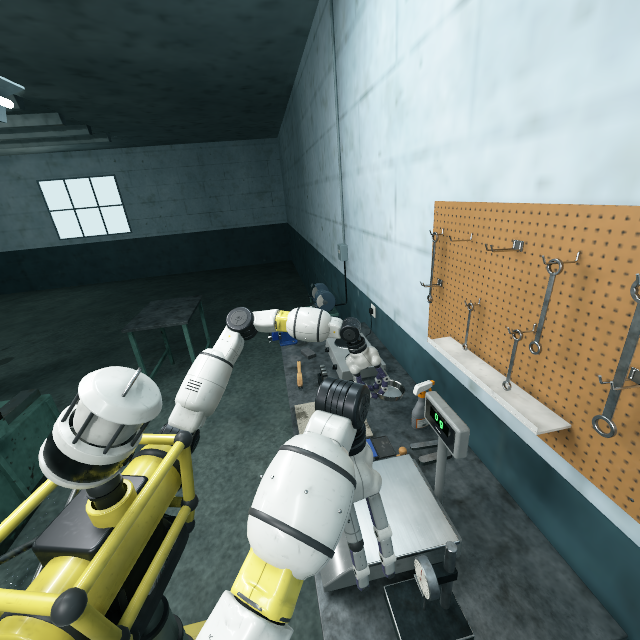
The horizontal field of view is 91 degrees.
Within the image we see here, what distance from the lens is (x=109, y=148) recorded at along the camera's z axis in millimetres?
7850

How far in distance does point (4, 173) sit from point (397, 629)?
11.409 m

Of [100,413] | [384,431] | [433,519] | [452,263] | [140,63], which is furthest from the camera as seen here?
[140,63]

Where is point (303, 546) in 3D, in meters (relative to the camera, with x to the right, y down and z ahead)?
(-0.022, 0.301, 0.417)

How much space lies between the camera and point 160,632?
3.225ft

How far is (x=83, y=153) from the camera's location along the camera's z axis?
784.4 centimetres

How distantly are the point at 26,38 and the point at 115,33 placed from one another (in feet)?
2.442

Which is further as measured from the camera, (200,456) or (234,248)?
(234,248)

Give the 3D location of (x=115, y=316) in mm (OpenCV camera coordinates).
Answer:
(-3934, -67, 6039)

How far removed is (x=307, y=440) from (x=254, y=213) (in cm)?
933.4

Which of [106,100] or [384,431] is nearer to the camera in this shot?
[384,431]

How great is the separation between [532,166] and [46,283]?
448.83 inches

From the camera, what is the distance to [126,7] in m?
2.414

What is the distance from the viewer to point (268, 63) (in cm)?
366.8

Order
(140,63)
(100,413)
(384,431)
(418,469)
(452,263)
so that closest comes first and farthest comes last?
(100,413) → (418,469) → (452,263) → (384,431) → (140,63)

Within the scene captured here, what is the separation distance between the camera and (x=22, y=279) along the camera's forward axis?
28.225 feet

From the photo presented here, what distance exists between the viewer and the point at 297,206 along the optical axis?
20.112ft

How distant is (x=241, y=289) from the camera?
278.57 inches

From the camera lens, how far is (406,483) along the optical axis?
1.031 meters

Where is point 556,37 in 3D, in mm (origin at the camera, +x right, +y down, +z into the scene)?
(529, -632, 703)

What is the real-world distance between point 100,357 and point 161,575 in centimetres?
440.5

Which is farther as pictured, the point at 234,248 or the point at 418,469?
the point at 234,248

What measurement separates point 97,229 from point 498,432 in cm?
1033.0
